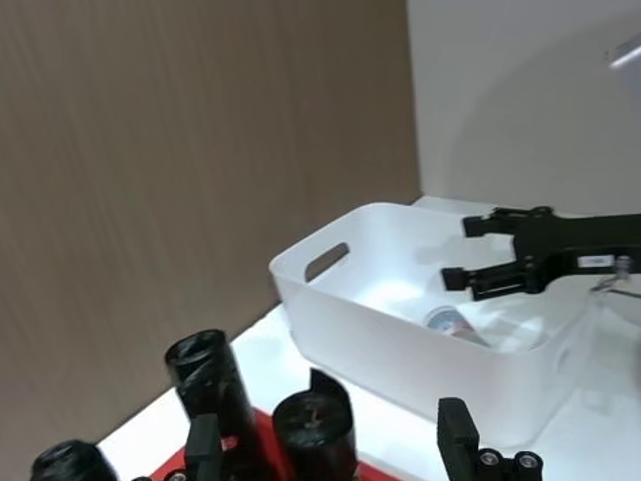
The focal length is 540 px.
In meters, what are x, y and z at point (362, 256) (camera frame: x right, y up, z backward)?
(0.053, -0.021, -0.680)

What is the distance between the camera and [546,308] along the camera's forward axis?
1.890ft

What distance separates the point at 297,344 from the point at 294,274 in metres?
0.08

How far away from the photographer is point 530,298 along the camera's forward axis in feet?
1.92

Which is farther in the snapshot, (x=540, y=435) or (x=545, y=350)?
(x=540, y=435)

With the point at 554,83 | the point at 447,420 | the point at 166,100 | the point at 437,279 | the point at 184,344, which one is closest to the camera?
the point at 447,420

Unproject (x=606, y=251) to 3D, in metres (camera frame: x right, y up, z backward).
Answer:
(0.203, -0.008, -0.382)

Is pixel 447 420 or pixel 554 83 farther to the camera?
pixel 554 83

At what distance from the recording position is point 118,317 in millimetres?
535

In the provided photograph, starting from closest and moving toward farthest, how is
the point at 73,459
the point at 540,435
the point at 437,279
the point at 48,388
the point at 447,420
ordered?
the point at 447,420, the point at 73,459, the point at 540,435, the point at 48,388, the point at 437,279

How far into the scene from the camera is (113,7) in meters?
0.48

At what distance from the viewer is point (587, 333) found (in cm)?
46.9

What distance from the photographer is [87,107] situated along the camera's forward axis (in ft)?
1.56

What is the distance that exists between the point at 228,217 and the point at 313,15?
28.2 centimetres

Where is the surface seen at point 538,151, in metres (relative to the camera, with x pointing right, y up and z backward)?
(0.327, 0.134, -0.808)

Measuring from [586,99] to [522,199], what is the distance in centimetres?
18.2

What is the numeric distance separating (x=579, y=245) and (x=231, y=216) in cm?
37.9

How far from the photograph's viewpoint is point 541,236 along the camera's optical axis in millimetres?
416

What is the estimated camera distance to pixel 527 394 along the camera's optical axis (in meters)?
0.41

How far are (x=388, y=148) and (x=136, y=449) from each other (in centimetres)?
57.2

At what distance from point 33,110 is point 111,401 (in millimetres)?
297

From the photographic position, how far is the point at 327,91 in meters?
0.72
